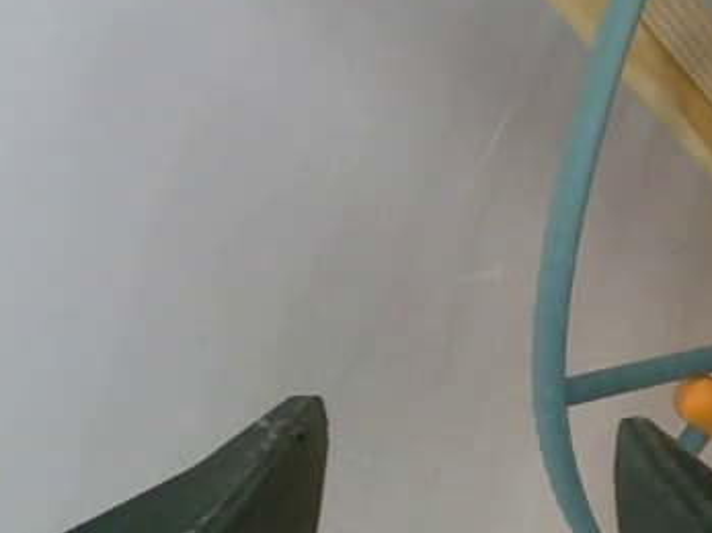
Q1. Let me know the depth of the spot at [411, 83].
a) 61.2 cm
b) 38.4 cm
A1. b)

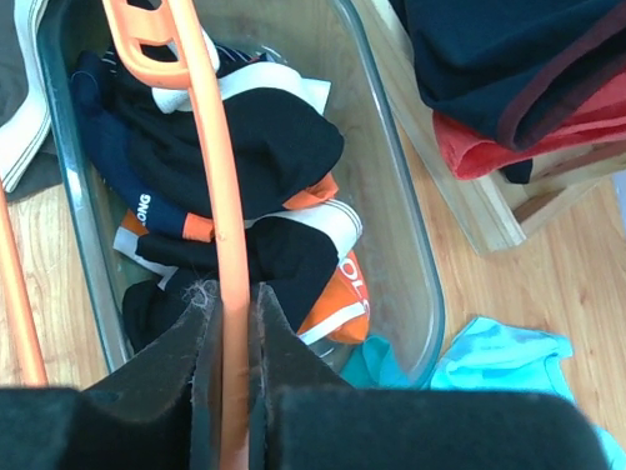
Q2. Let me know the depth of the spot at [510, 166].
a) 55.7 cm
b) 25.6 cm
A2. a)

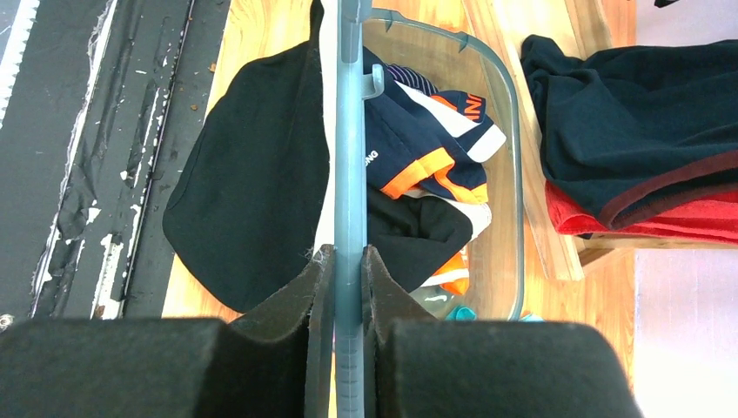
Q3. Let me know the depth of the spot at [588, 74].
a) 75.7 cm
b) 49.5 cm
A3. b)

